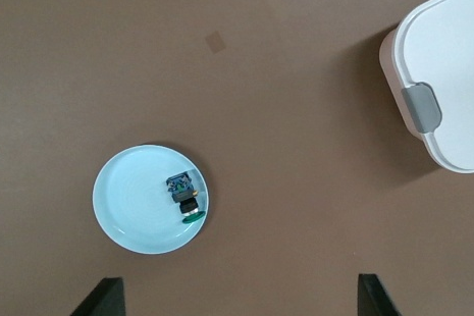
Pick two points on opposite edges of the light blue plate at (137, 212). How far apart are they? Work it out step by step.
Physical span ~ 18.2 cm
Edge pixels: (150, 145), (150, 253)
Span in the image = 253 - 145 = 108 px
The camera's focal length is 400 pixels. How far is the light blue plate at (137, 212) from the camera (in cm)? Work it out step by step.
Depth = focal length * physical span / span in the image = 400 * 18.2 / 108 = 67.4 cm
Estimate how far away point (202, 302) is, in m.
0.691
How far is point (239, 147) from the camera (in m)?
0.655
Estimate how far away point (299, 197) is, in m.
0.675
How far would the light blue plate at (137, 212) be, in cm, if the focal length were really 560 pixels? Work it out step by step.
Depth = focal length * physical span / span in the image = 560 * 18.2 / 108 = 94.4 cm
